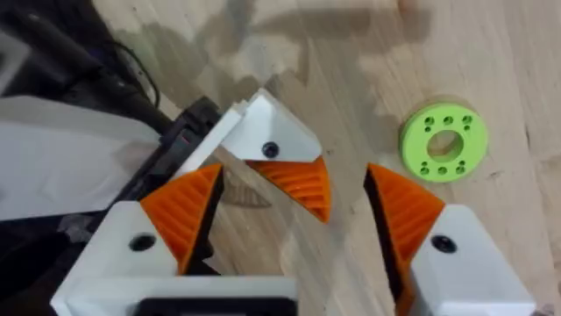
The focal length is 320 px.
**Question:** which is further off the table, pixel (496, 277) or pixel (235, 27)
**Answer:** pixel (496, 277)

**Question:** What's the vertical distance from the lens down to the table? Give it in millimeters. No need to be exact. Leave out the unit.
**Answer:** 359

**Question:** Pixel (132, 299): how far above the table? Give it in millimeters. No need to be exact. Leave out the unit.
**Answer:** 303

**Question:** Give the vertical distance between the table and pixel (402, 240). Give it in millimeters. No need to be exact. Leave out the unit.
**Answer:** 272

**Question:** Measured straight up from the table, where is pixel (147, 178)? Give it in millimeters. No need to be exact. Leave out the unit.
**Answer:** 196

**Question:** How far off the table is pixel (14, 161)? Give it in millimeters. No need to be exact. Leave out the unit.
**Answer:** 248

